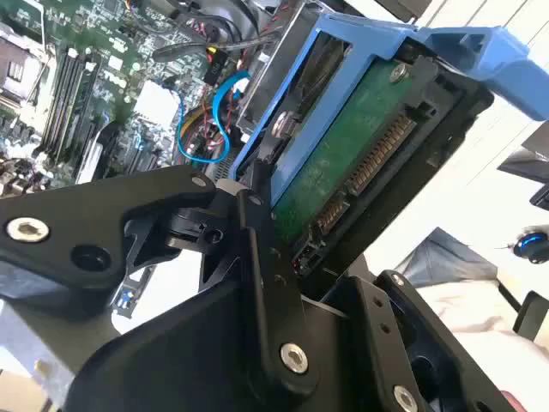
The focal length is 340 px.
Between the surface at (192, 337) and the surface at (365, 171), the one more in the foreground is the surface at (192, 337).
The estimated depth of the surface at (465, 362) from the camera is 9.1 cm.
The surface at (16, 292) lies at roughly 6.1 cm from the camera.
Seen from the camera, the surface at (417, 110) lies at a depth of 9.0 cm.
